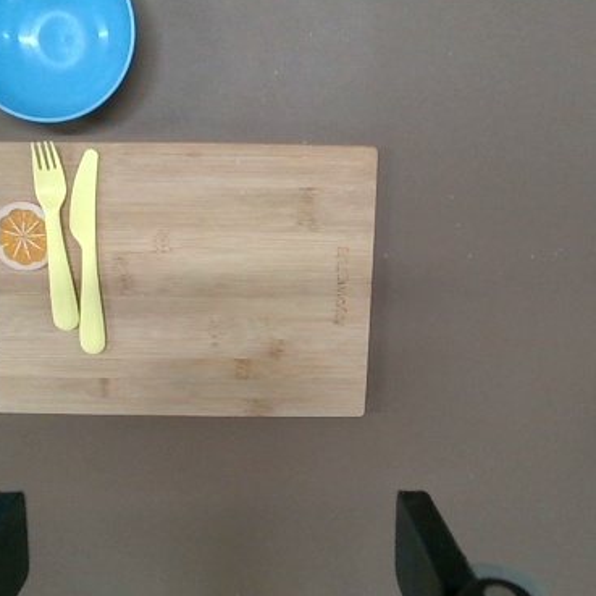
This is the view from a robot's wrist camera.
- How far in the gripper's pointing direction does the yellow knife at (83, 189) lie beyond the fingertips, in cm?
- 35.9 cm forward.
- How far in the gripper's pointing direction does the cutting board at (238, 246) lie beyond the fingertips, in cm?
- 36.8 cm forward.
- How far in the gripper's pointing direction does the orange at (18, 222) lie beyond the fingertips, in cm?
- 36.0 cm forward.
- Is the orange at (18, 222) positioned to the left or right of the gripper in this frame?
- Left, no doubt.
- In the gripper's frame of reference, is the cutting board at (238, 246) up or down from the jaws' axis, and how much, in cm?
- Go 4.9 cm up.
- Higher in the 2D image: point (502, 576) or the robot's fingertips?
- In the 2D image, the robot's fingertips appear higher than point (502, 576).
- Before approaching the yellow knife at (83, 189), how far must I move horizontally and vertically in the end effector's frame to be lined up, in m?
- Move 0.129 m left and 0.096 m up.
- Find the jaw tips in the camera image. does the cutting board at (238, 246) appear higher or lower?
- The cutting board at (238, 246) is higher in the camera image.
